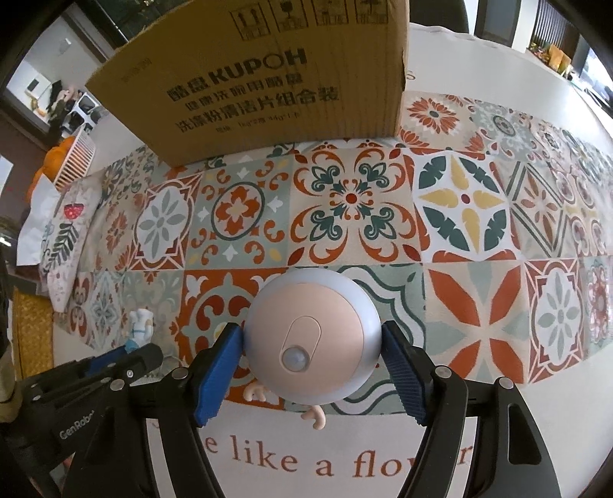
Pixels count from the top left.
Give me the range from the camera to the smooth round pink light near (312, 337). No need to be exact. 10 cm
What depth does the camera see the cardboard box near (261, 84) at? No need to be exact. 12 cm
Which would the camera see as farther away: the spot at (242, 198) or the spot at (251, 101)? The spot at (242, 198)
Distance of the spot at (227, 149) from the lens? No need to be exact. 19 cm
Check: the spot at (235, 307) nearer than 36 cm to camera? Yes
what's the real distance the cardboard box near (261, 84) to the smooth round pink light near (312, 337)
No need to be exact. 15 cm
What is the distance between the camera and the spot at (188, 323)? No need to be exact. 17 cm
